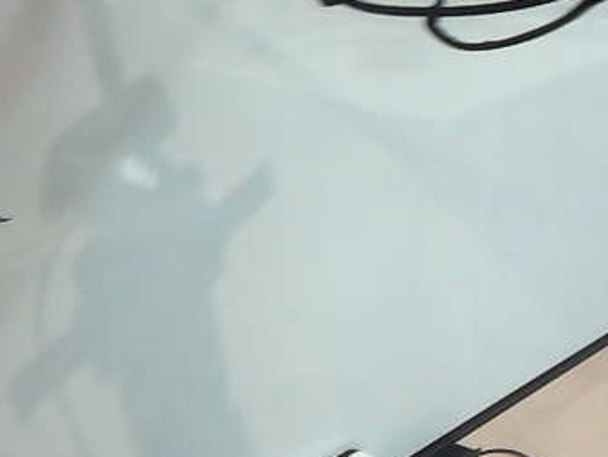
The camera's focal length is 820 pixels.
- the spot at pixel (208, 123) range from camera (millimeters): 557
- viewer distance to the spot at pixel (370, 219) (millimeters): 660
- nearer to lens (the spot at pixel (583, 46) / the spot at pixel (141, 165)): spot at pixel (141, 165)
- camera range to the spot at pixel (495, 121) (millimeters): 715
- the spot at pixel (370, 219) to the spot at pixel (287, 400) dist (millimeters): 160
- distance from camera to the spot at pixel (287, 400) (millimeters): 656
- the spot at pixel (486, 275) z-depth (millimeters): 757
